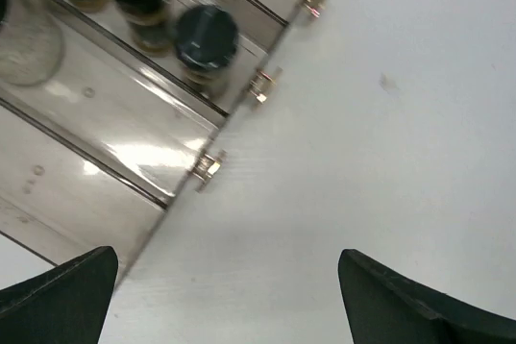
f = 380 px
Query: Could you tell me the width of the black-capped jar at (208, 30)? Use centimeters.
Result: Approximately 3.5 cm
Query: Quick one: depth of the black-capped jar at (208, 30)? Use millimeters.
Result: Approximately 218 mm
